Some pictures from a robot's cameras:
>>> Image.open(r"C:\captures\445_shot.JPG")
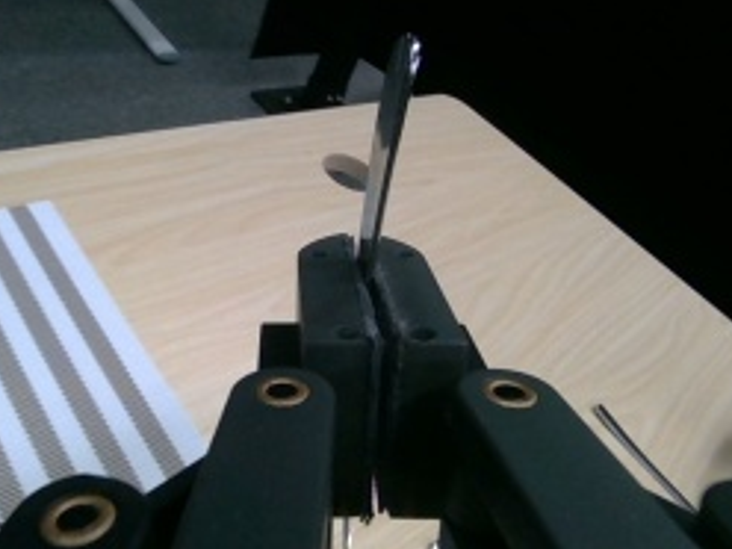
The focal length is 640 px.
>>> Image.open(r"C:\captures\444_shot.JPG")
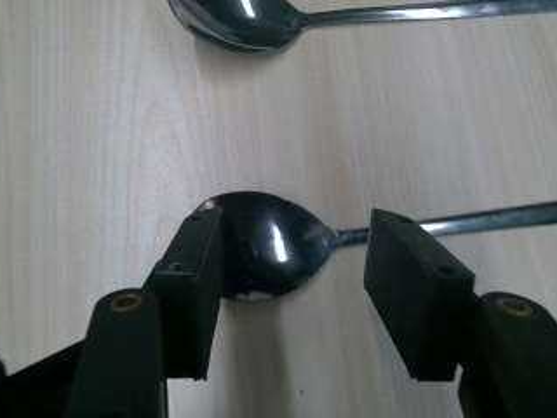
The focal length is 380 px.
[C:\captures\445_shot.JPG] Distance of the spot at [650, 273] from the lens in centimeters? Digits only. 61.9
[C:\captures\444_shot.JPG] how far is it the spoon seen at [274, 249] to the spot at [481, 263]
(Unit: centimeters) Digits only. 7.9
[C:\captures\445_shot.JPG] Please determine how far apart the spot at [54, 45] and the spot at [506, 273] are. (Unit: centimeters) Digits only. 163.7
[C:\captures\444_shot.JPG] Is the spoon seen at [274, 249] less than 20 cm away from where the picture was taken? yes
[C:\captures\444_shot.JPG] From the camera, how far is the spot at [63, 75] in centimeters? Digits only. 14.3
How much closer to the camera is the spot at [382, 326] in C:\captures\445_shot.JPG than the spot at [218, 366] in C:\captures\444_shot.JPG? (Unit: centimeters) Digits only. 4.3
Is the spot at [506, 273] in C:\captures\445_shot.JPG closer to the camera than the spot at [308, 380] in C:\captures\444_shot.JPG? no
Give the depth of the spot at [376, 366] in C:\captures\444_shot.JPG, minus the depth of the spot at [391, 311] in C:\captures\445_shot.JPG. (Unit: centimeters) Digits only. 4.7
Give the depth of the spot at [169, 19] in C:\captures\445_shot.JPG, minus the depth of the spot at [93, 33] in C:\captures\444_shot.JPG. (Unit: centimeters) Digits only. 189.5
